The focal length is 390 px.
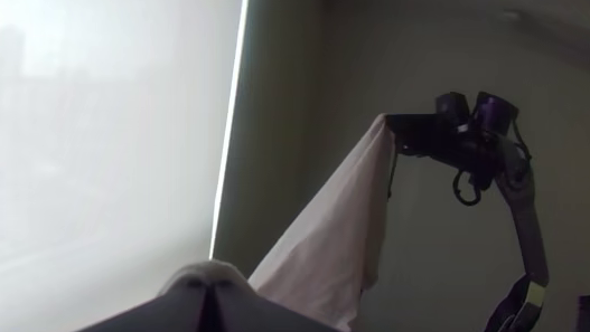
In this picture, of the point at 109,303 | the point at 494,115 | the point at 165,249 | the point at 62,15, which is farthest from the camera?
the point at 165,249

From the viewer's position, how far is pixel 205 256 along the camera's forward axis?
4.273 feet

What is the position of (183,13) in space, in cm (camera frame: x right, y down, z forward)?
(-28.4, -41.6, 95.6)

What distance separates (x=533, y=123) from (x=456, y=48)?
1.751 ft

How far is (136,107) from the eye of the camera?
2.822 feet

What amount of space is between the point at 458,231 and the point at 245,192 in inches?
43.71

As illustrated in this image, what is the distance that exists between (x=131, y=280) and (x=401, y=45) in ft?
5.422

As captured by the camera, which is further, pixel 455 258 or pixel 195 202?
pixel 455 258

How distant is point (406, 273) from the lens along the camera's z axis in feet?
6.380

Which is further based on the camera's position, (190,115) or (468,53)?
(468,53)

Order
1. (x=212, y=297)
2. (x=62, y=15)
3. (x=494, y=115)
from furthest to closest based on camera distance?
1. (x=62, y=15)
2. (x=494, y=115)
3. (x=212, y=297)

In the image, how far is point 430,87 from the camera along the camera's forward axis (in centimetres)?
184.6

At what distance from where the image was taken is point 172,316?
0.067 meters

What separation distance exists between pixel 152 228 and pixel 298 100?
1.093 meters

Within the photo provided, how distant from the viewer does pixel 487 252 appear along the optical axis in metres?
1.775

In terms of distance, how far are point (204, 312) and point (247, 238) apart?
1564mm

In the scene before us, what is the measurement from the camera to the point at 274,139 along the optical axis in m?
1.691

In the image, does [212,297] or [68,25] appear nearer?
[212,297]

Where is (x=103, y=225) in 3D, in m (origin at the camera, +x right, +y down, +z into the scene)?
(-0.444, 0.138, 0.816)

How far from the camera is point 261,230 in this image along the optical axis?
1.723m

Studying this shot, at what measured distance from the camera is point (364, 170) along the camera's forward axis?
447 mm

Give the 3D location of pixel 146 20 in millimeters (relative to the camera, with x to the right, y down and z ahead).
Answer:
(-341, -357, 833)

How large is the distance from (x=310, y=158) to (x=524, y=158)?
161.8 centimetres
